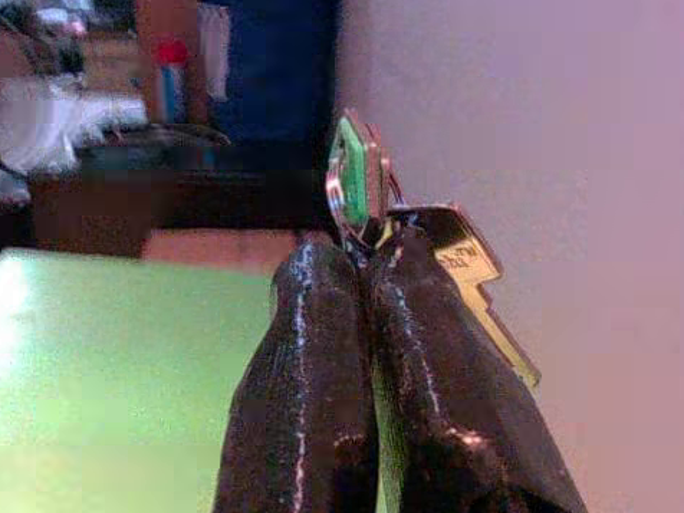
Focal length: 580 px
sensor-to-keys seen at (467, 262) distance ... 111 mm
distance from camera to pixel (181, 243) ... 901 mm
estimated 3D distance, pixel (155, 68) to the keys seen at (467, 262) ... 1173 mm
camera-nearest of pixel (134, 397) and pixel (155, 68) ... Pixel (134, 397)
pixel (339, 49) distance to camera ... 1015 mm
pixel (522, 119) camera range ... 359 mm
closest between pixel (388, 342) and pixel (245, 256) ... Pixel (388, 342)
